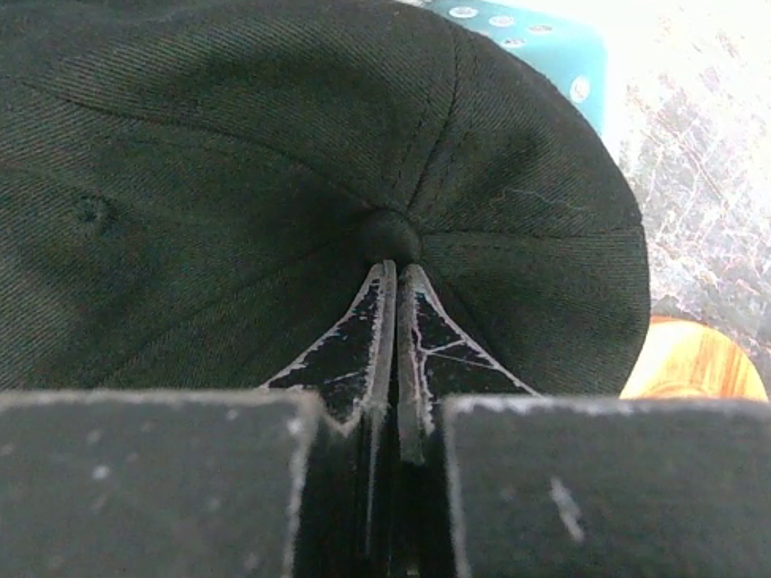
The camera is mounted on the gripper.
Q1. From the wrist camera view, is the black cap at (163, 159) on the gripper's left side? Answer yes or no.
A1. Yes

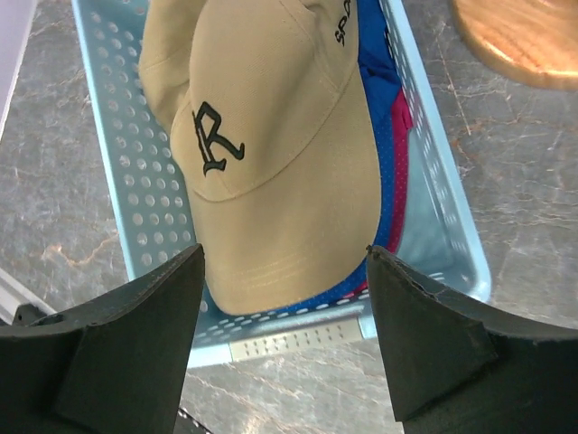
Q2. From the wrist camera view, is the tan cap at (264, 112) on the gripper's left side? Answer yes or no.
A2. Yes

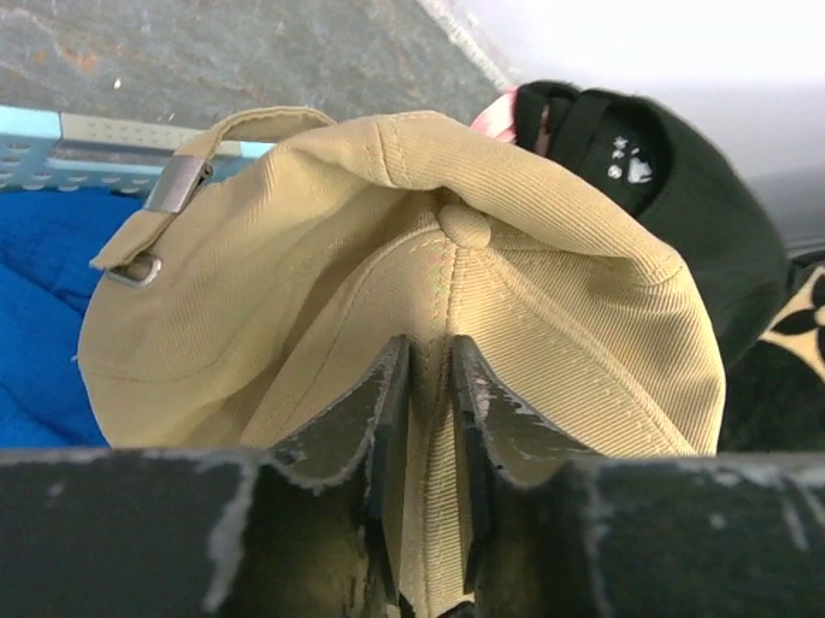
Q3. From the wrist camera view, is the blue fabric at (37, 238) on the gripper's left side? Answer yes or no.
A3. Yes

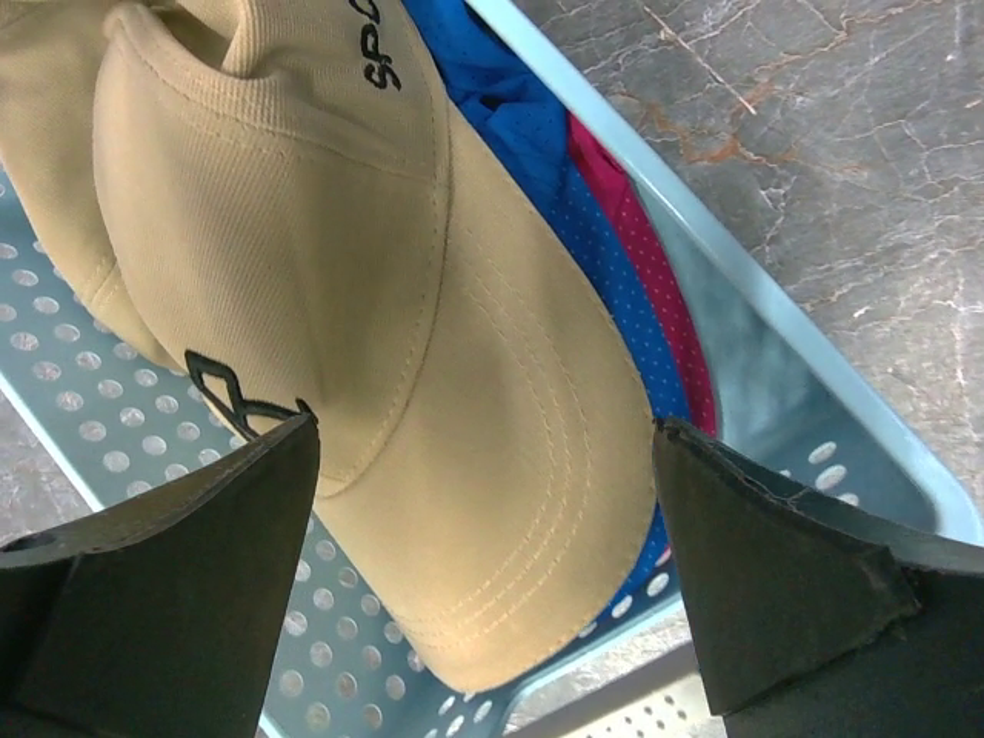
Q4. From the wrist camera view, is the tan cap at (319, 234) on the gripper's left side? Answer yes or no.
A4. Yes

